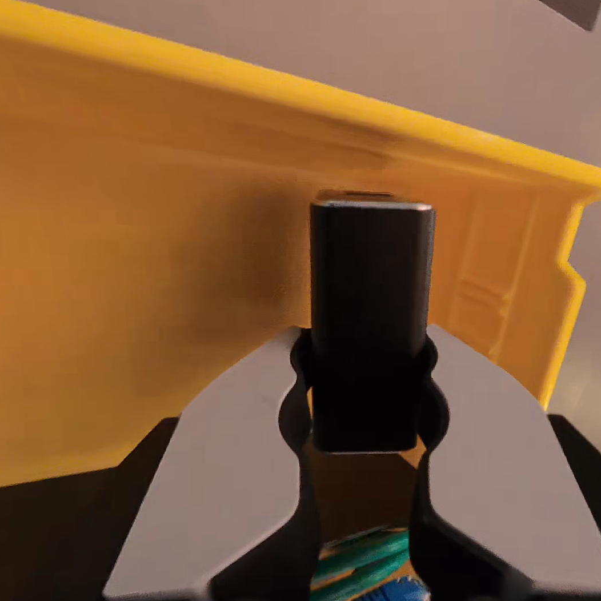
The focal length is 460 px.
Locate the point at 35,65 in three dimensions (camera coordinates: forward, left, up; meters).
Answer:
(0.096, 0.045, 0.040)

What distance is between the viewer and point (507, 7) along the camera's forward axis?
0.225 metres

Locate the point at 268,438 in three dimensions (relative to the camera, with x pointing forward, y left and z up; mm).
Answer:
(88, 6, -27)

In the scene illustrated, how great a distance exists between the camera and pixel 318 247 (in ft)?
0.349

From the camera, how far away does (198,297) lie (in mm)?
203

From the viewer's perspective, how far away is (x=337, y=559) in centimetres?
14.3

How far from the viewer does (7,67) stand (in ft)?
0.331

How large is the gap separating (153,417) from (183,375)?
0.075 ft

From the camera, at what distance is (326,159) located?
0.552 ft

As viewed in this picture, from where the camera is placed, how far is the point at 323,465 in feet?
0.663

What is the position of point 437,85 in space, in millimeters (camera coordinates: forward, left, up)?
(222, -66, 99)

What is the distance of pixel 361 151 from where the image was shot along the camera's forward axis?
0.460 ft

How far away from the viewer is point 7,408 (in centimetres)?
18.5
